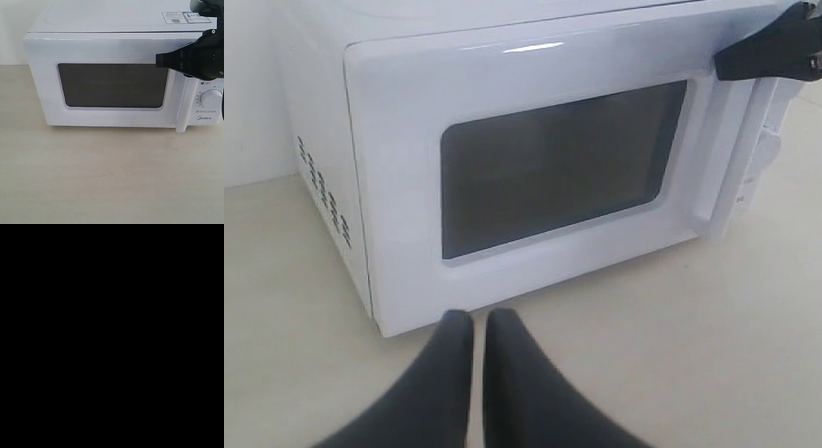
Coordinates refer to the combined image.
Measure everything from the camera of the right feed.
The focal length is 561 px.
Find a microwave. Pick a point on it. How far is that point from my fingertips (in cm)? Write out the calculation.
Where the fingertips would meet: at (494, 370), depth ≈ 12.0 cm
Microwave: at (411, 143), depth ≈ 35.4 cm
Forward = object depth - fingertip depth = 35.4 - 12.0 = 23.4 cm
Right of the fingertips ≈ -5.0 cm
Down from the fingertips ≈ -8.0 cm
Total distance = √(forward² + right² + down²) = √(23.4² + (-5.0)² + (-8.0)²) = 25.2 cm
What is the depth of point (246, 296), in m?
0.50
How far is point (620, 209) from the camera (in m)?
0.49
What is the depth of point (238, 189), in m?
0.65
